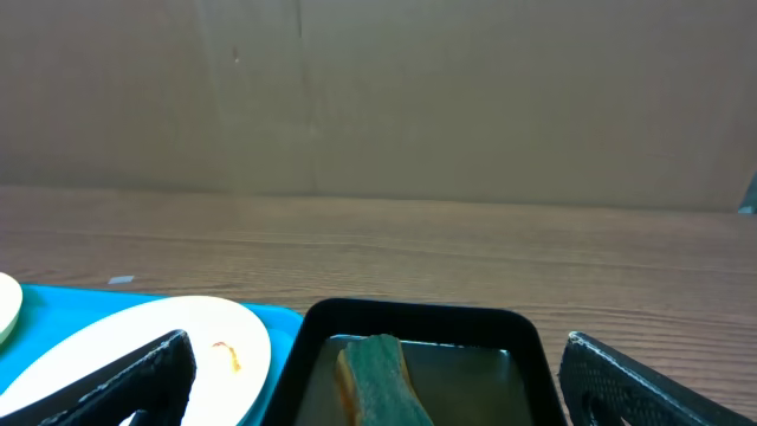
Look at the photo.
Give me the range from the camera to the tray @ column 62, row 309. (Unit: cm) Reply in plain English. Answer: About 38.8 cm from the camera.
Give the horizontal offset in the image from the fingertips to the tray @ column 62, row 309. (Unit: cm) Reply in plain English. Answer: It comes to 32.1 cm left.
